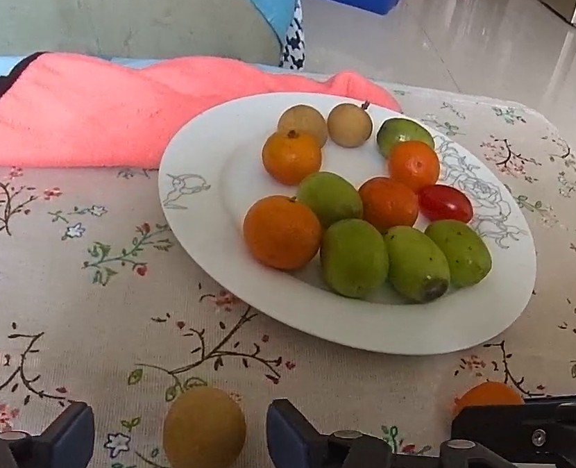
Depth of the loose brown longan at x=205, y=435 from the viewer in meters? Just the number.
0.149
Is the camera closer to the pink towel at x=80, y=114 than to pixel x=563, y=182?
Yes.
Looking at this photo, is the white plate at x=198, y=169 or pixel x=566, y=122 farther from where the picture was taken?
pixel x=566, y=122
